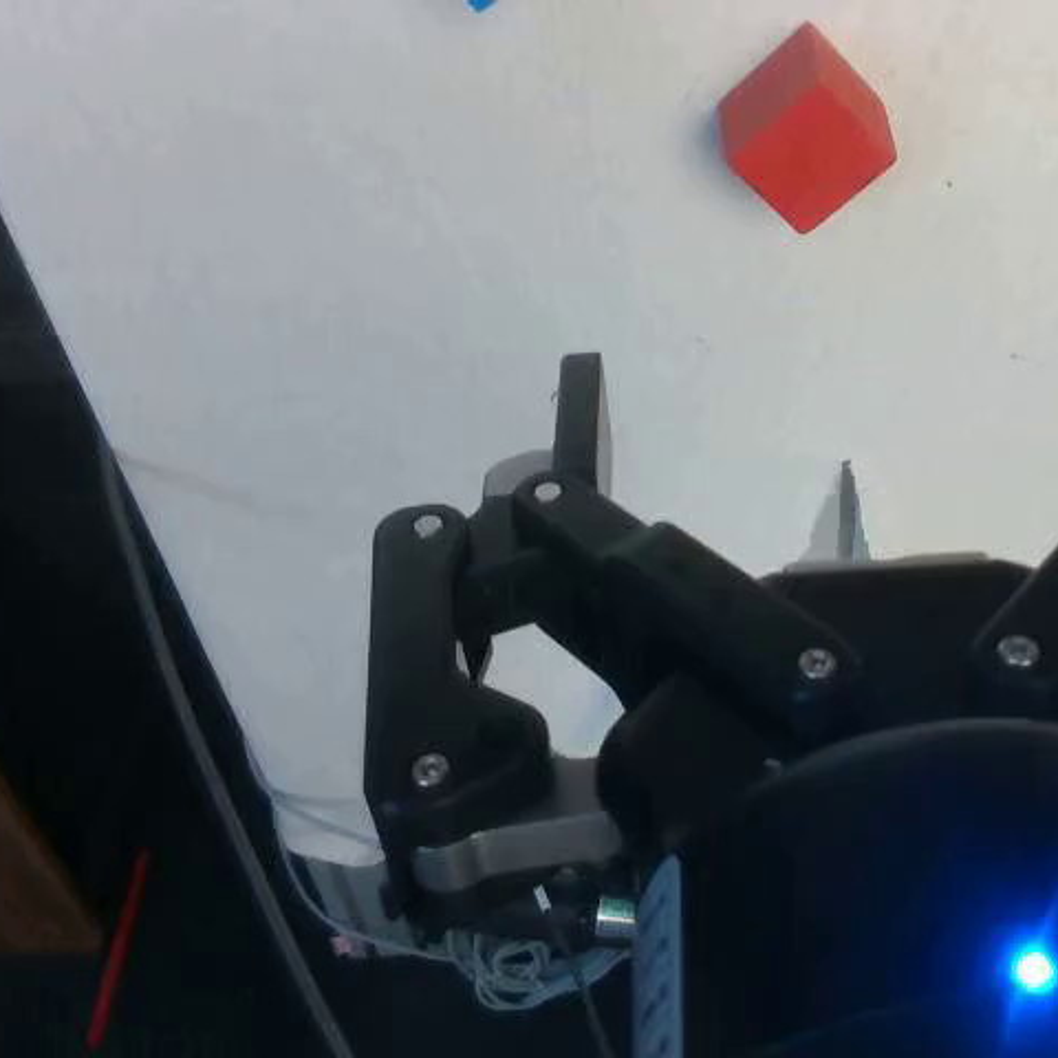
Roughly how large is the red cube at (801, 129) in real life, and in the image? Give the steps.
Physical size ~ 6.7 cm
Edges: (750, 73), (859, 192)
Size in the image = sqrt((859 - 750)**2 + (192 - 73)**2) = 161 px
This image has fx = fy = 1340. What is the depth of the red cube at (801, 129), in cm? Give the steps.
Distance = focal length * physical size / size in the image = 1340 * 6.7 / 161 = 55.8 cm
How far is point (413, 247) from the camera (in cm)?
60.9
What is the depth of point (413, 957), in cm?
106.9
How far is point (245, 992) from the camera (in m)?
1.49
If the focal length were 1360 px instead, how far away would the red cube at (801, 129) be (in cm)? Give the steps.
Distance = focal length * physical size / size in the image = 1360 * 6.7 / 161 = 56.6 cm
